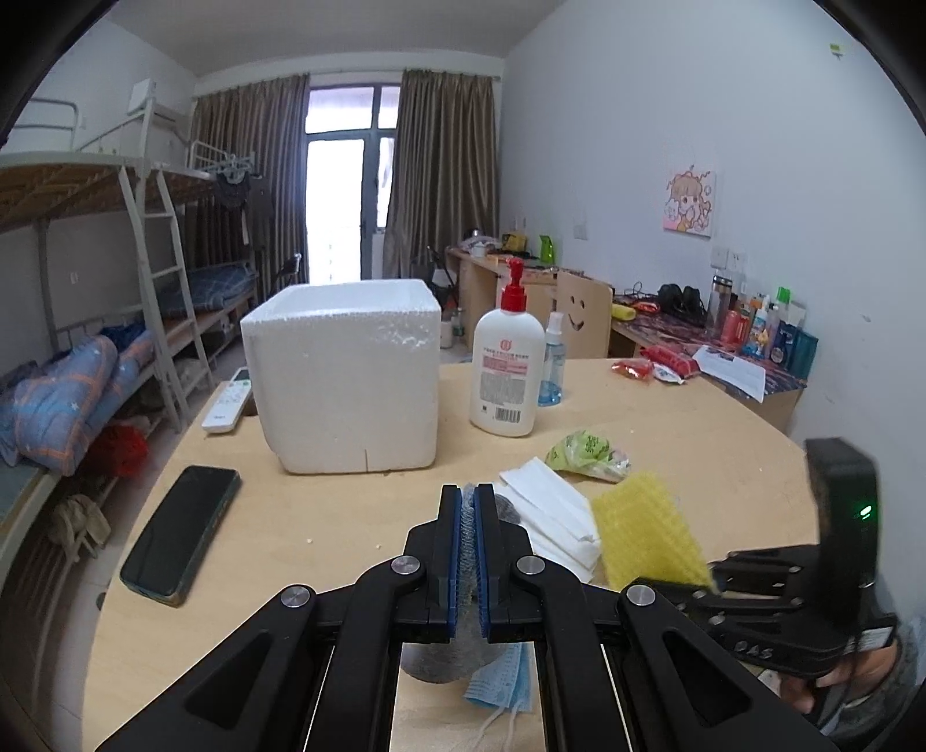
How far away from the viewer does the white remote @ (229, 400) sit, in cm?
41.3 cm from the camera.
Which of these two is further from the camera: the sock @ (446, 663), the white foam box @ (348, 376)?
My answer is the white foam box.
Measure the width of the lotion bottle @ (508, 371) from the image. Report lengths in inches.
Around 3.1 in, I'd say.
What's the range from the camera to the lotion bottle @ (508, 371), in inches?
Looks like 15.0 in.
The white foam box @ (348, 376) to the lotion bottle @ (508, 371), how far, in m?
Straight line: 0.171 m.
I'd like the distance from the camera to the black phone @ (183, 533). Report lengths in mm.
Close to 222 mm.
